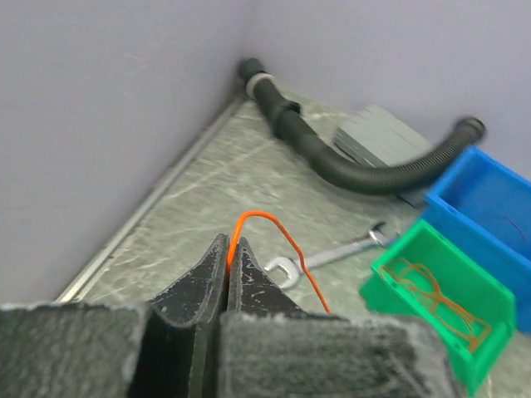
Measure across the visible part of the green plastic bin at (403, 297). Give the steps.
Actual span ≈ 18.4 cm
Edge pixels: (384, 253), (501, 351)
Span in the image = √((501 − 384)² + (351 − 253)²) = 153 px
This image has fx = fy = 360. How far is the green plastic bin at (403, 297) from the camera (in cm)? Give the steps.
Depth = focal length × actual span / span in the image = 360 × 18.4 / 153 = 43.3 cm
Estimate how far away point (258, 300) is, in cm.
8.2
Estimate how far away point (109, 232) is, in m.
0.524
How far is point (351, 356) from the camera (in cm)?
3.1
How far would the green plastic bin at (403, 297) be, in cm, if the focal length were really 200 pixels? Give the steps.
Depth = focal length × actual span / span in the image = 200 × 18.4 / 153 = 24.1 cm
